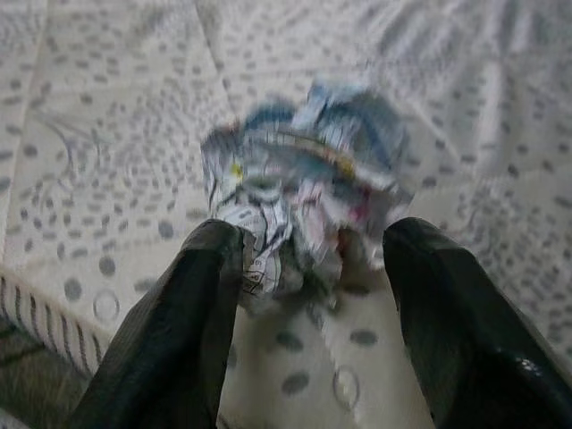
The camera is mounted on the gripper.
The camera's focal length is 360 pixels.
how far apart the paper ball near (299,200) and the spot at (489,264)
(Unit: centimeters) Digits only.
7.6
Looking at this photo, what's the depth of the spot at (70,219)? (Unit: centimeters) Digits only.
13.5
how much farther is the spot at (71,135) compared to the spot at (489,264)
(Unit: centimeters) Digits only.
2.8
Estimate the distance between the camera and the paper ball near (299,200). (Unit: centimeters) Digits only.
12.0
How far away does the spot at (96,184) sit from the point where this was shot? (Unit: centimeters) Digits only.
14.6
